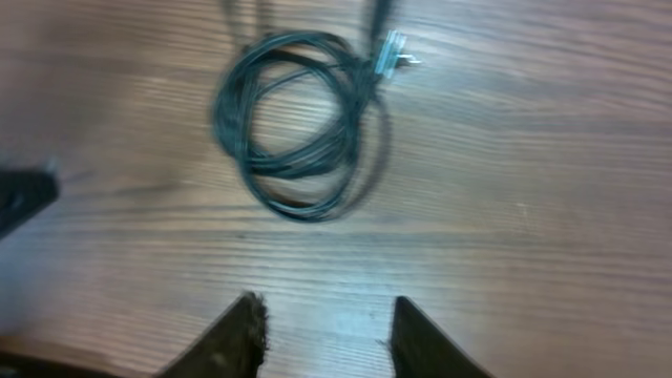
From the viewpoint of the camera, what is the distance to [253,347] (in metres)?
0.073

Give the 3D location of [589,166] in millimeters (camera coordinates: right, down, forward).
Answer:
(177, -15, 233)

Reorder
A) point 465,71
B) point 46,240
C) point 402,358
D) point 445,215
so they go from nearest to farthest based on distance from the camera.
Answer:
point 402,358
point 465,71
point 445,215
point 46,240

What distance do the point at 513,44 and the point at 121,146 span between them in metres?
0.305

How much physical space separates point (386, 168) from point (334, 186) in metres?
0.042

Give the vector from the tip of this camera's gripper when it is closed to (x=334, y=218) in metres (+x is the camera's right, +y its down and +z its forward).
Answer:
(0.001, -0.010, 0.171)

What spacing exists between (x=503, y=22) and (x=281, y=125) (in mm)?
166

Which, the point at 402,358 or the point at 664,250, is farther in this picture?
the point at 664,250

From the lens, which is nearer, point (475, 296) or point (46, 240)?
point (475, 296)

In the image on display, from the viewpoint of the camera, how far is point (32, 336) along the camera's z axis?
335 millimetres

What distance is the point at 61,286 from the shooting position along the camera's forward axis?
31.7 centimetres

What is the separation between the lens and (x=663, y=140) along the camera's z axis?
0.732 feet

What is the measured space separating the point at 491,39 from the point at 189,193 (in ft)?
0.826

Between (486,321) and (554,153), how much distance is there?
137 millimetres

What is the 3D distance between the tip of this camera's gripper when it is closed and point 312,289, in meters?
0.194

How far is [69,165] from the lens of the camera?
28.8 centimetres

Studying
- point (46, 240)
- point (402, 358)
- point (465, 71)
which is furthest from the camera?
point (46, 240)

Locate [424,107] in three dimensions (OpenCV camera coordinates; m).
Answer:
(0.065, -0.056, 0.240)

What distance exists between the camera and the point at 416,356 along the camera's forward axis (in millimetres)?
70

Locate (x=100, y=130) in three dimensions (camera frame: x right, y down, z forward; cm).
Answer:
(-19.1, -4.7, 27.7)

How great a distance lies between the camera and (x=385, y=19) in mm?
231

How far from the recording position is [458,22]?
225mm

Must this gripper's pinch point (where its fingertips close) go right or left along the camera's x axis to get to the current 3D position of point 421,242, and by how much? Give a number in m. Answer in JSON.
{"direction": "right", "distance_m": 0.068}

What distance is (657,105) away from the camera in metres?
0.220

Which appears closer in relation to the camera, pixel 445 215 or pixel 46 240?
pixel 445 215

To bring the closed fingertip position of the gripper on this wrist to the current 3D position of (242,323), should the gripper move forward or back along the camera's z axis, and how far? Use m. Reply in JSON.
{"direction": "back", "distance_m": 0.020}

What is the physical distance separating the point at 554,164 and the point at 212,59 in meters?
0.257
